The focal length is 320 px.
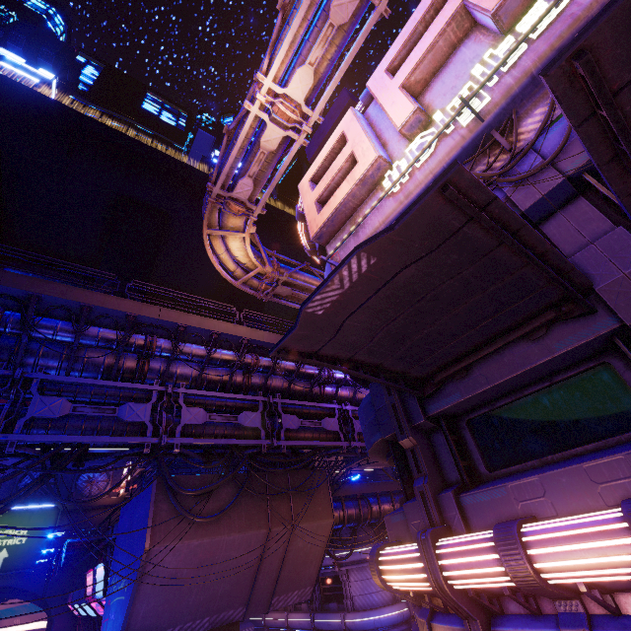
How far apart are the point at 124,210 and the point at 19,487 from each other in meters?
45.6

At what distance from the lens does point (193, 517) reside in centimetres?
1238

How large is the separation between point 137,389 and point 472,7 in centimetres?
1614

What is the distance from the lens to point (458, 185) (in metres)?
3.51

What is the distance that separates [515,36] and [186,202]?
6579 cm

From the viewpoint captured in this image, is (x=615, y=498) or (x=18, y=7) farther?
(x=18, y=7)

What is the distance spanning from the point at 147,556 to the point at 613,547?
619 inches

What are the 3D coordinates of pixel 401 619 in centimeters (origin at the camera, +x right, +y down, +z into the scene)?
(739, 2606, 2703)

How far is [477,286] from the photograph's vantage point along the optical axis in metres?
5.20

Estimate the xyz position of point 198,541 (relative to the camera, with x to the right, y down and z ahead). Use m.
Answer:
(-5.25, 10.17, 14.18)

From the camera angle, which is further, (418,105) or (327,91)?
(327,91)

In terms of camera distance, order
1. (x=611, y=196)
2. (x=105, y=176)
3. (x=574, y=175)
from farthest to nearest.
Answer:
(x=105, y=176)
(x=574, y=175)
(x=611, y=196)

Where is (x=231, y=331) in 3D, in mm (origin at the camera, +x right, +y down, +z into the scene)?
(-4054, 782, 15172)

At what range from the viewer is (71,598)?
29.1m

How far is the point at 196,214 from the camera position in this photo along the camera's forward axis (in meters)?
64.6

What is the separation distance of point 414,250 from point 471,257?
101 centimetres

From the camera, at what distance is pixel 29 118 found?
4975cm

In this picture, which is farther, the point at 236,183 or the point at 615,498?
the point at 236,183

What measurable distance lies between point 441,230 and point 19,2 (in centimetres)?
12988

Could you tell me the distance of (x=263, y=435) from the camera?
15.2m

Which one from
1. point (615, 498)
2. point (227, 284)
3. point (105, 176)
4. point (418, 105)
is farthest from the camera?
point (227, 284)

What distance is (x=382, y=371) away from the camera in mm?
7074

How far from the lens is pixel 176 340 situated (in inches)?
546
